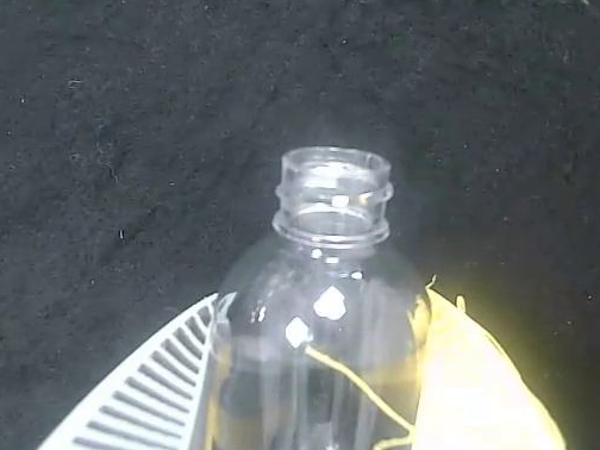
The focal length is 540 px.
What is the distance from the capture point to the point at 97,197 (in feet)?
0.66

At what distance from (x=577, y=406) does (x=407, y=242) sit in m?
0.08

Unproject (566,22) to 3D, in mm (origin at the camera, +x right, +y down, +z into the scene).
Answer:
(108, -82, 219)

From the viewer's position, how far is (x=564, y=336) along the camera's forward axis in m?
0.19

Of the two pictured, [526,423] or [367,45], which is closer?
[526,423]

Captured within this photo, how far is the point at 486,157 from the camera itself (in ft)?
0.67

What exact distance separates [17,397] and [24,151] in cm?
8.7

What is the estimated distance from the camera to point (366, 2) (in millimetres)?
218

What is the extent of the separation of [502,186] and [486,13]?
2.85 inches

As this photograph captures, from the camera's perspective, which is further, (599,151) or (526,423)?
(599,151)

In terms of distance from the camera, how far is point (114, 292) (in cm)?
19.3

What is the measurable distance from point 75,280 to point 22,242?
0.02 m

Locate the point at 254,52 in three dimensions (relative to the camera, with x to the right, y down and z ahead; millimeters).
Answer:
(-18, -67, 213)

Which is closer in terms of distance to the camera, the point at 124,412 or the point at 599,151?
the point at 124,412

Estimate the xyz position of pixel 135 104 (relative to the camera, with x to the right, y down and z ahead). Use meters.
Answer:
(-0.062, -0.046, 0.207)

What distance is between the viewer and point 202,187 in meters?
0.20

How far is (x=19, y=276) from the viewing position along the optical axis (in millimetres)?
194

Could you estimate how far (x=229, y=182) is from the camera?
0.20 meters

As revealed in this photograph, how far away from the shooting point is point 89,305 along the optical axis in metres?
0.19

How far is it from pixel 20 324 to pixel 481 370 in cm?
15.8

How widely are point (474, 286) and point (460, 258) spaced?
0.01 meters
